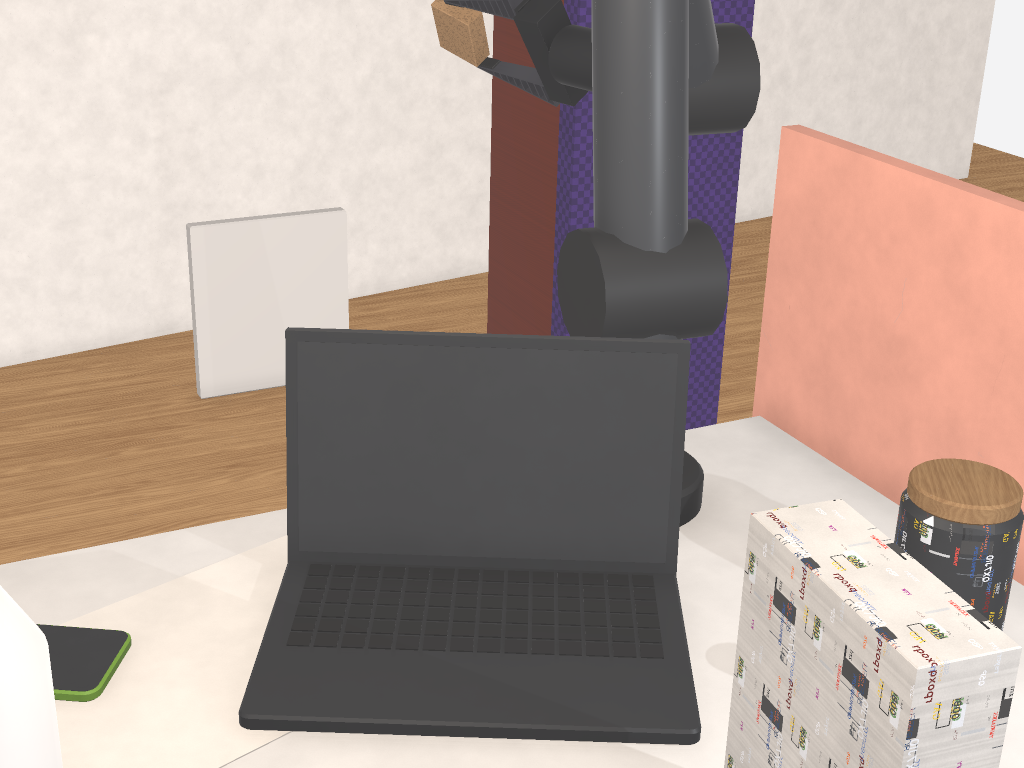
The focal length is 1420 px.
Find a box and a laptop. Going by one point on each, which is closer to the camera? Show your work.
Box: pixel (461, 32), depth ~ 146.2 cm
Laptop: pixel (480, 540), depth ~ 108.8 cm
Compare the depths: 108.8 < 146.2
Closer: laptop
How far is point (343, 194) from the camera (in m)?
4.149
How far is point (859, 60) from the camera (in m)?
5.227
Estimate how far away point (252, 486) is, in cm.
313.9
